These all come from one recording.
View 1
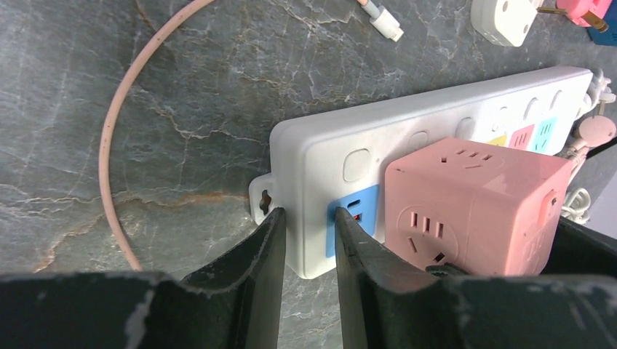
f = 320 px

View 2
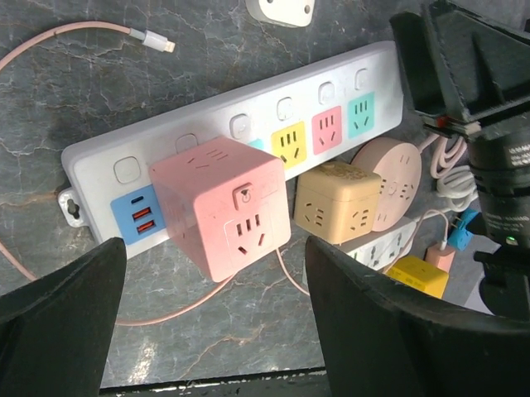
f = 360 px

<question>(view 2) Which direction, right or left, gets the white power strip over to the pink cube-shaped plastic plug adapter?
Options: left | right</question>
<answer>left</answer>
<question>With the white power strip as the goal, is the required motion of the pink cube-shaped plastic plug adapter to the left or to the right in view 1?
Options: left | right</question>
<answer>left</answer>
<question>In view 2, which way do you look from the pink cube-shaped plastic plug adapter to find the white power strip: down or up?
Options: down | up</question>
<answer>up</answer>
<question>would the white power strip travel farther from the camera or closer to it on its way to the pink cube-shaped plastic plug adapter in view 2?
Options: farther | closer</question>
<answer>closer</answer>
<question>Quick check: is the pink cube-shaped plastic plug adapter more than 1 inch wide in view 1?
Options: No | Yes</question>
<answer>Yes</answer>
